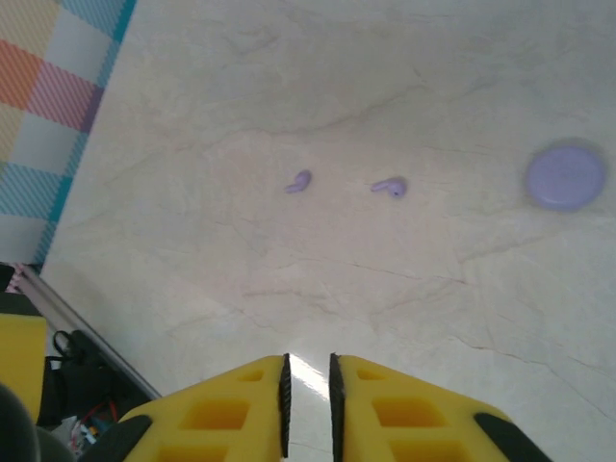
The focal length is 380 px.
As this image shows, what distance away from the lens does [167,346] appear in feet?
1.561

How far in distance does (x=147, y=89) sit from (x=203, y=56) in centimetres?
11.5

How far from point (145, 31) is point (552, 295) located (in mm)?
652

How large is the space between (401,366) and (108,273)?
1.449 ft

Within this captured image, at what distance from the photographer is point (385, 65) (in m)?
0.381

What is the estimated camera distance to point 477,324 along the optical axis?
0.308 meters

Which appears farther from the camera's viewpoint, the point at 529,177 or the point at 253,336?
the point at 253,336

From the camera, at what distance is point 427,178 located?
13.56 inches

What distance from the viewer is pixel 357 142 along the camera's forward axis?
384 millimetres

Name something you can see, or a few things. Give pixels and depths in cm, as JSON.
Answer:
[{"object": "table", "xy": [385, 78], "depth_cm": 37.9}]

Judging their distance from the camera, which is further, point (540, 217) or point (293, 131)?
point (293, 131)

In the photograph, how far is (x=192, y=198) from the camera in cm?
49.2

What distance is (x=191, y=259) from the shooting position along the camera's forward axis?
47.7cm

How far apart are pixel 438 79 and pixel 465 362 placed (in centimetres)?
25.4

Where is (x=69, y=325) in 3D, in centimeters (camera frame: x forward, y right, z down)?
(58.5, -36.4, 14.6)

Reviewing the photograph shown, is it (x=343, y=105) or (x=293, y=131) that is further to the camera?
(x=293, y=131)

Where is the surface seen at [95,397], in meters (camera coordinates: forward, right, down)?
(0.483, -0.268, 0.212)

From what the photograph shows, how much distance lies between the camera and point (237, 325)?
1.400 feet
